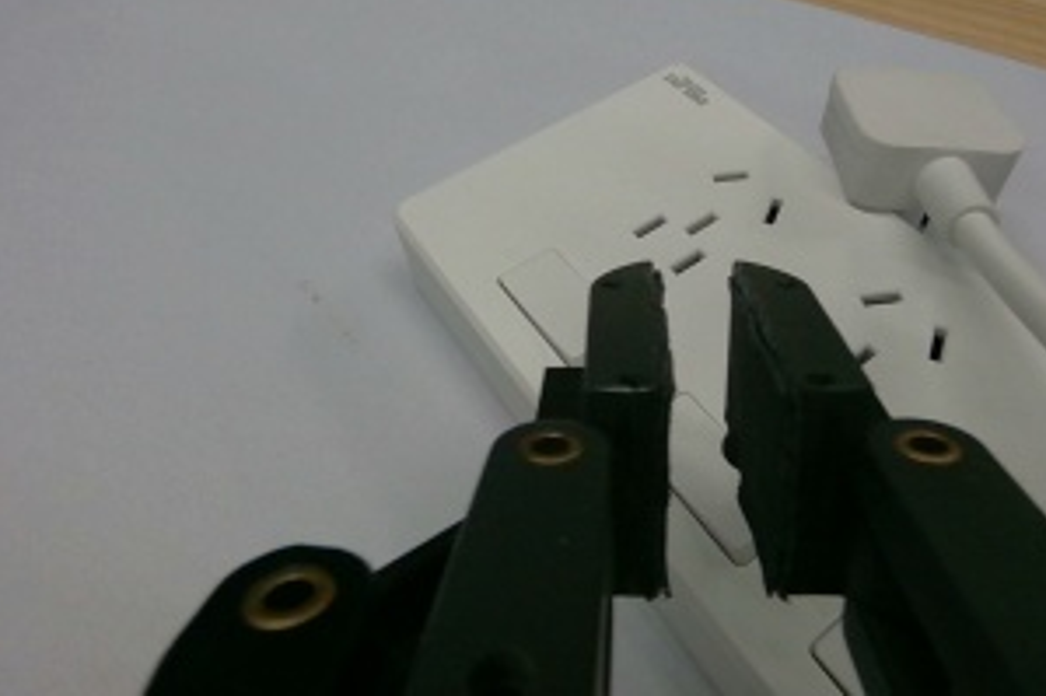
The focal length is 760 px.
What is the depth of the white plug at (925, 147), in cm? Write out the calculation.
Real size ~ 3.9 cm
Edge pixels: (824, 134), (1015, 159)
Apparent size = sqrt((1015 - 824)**2 + (159 - 134)**2) = 193 px
Depth = focal length * real size / apparent size = 760 * 3.9 / 193 = 15.4 cm
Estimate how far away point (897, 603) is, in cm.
6.6
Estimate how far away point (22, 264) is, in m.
0.199
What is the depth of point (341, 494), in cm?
15.4
